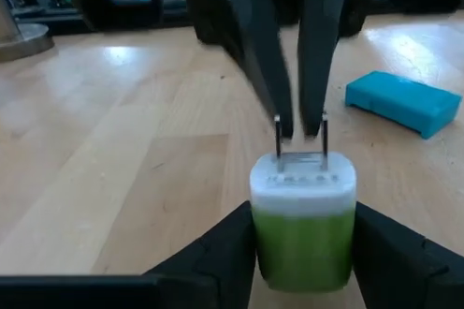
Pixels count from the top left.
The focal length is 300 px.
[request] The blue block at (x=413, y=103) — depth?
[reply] 17.9 cm
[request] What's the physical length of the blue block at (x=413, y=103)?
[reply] 6.7 cm
